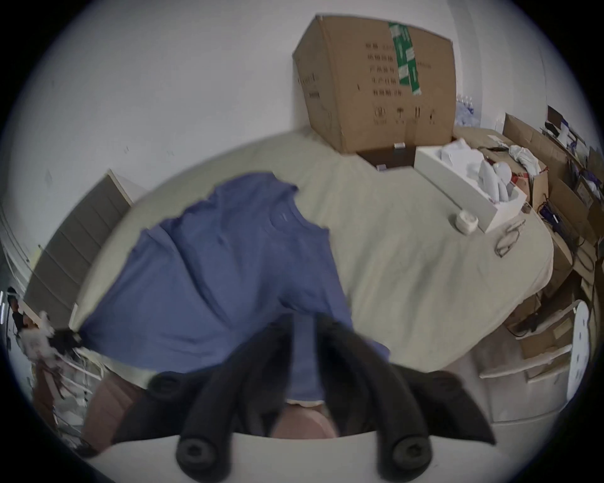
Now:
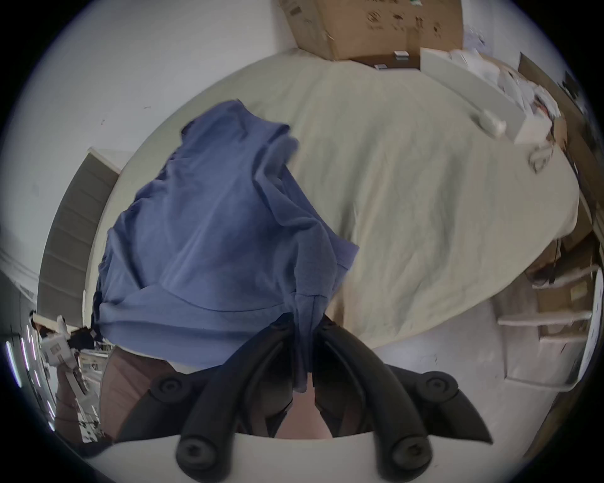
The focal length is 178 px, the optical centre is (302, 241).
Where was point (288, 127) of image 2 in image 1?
[306, 231]
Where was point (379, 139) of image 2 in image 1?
[373, 252]
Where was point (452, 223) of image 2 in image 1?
[415, 318]
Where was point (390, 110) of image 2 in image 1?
[385, 221]
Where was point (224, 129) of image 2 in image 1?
[254, 219]
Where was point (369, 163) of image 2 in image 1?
[363, 274]
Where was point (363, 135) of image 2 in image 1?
[362, 248]
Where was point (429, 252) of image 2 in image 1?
[397, 338]
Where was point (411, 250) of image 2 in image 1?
[385, 336]
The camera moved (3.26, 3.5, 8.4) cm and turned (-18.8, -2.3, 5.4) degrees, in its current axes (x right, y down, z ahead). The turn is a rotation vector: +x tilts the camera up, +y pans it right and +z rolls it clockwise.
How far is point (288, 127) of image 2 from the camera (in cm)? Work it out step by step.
In image 1: (306, 231)
Lens distortion: too large to triangulate
Estimated depth ~ 21.2 cm
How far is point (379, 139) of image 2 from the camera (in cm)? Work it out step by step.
In image 1: (373, 252)
Lens distortion: too large to triangulate
Estimated depth ~ 16.6 cm
